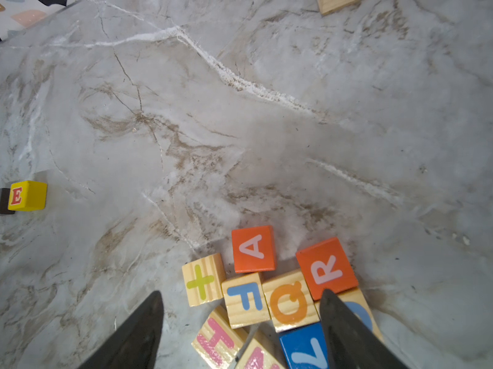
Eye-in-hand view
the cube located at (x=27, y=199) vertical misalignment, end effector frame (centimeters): down 2.8
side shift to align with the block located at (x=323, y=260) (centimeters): right 5.3
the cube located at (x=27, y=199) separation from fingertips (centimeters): 27.3
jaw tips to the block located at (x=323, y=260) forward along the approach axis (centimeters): 3.8
